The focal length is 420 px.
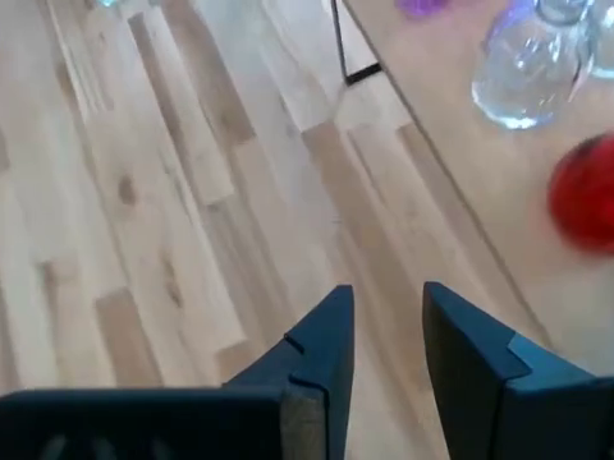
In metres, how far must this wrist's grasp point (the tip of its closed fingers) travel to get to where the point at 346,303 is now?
0.02

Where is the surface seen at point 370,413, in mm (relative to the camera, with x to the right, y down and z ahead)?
(57, 163, 363)

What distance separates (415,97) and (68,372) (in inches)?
16.16

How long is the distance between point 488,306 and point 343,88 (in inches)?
10.75

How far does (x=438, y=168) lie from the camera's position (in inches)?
16.15

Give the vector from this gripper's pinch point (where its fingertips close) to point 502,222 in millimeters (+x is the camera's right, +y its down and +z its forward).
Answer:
(97, -23, 134)

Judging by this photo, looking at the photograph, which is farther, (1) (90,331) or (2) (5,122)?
(2) (5,122)

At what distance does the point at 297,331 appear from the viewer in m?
0.08

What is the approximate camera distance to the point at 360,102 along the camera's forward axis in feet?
1.46

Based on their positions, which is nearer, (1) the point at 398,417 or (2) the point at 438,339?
(2) the point at 438,339

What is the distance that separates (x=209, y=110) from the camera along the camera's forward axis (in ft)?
1.57

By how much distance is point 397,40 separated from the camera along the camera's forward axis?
0.29 metres

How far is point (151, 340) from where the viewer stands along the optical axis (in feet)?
1.38

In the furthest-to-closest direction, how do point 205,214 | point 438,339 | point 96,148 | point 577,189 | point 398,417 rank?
1. point 96,148
2. point 205,214
3. point 398,417
4. point 577,189
5. point 438,339

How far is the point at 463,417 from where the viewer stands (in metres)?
0.07

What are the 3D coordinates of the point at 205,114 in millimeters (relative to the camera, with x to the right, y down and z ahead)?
(-112, -130, 478)

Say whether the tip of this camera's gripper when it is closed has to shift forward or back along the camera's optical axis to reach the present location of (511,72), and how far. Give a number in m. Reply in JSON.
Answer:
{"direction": "forward", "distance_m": 0.114}

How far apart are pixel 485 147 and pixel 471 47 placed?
0.07 meters

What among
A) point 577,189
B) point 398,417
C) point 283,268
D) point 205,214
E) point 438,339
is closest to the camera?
point 438,339

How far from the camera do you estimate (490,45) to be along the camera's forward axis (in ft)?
0.76

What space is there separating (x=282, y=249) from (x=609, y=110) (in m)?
0.29

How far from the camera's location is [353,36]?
47.0cm

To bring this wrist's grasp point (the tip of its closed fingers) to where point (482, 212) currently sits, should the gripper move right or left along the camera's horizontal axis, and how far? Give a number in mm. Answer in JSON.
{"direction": "right", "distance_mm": 86}

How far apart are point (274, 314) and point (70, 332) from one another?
8.20 inches

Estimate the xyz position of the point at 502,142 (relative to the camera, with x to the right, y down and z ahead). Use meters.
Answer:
(0.125, -0.056, 0.253)

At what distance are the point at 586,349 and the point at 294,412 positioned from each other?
238 mm
